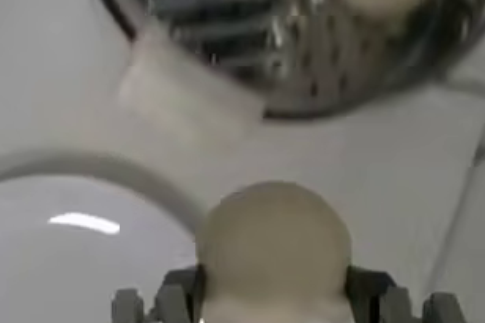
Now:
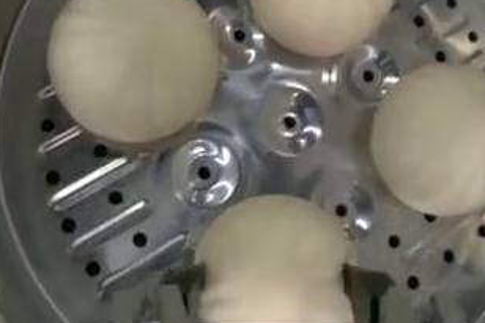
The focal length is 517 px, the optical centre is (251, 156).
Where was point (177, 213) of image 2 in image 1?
out of view
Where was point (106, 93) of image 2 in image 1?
out of view
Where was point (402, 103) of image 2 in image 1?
out of view
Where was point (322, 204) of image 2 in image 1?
out of view
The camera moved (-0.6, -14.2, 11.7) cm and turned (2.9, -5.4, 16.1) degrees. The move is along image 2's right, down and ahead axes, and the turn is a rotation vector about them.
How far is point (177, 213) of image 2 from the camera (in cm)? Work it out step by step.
Match in image 1: out of view, so can't triangulate
Depth ≈ 24.9 cm
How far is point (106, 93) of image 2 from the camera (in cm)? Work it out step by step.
Match in image 1: out of view, so can't triangulate
Depth ≈ 21.1 cm
